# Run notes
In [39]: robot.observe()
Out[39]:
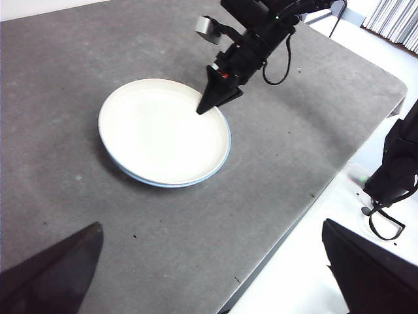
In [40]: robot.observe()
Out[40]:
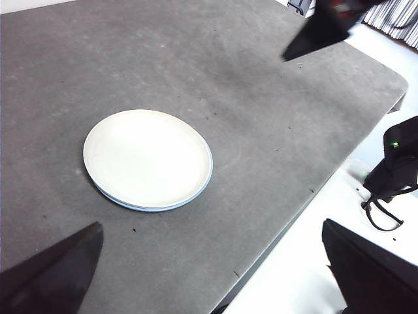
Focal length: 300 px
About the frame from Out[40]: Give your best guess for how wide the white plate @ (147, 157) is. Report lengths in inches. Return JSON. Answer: {"result_in": 8.3}
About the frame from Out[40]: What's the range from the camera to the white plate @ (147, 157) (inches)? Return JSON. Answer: {"result_in": 20.0}
